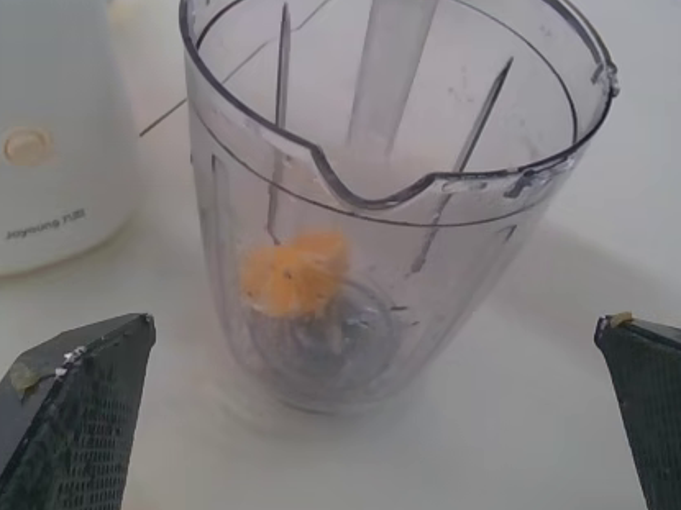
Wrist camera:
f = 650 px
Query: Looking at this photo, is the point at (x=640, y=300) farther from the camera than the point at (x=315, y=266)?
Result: yep
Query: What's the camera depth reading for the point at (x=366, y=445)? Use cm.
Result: 29.2 centimeters
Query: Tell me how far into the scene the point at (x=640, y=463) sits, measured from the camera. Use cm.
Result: 8.9 centimeters
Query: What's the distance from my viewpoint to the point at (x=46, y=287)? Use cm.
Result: 31.6 centimeters
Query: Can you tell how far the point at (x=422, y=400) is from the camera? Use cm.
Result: 30.8 centimeters
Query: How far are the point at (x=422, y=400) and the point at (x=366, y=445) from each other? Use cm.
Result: 3.6 centimeters
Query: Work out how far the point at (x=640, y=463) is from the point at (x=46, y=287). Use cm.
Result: 29.4 centimeters
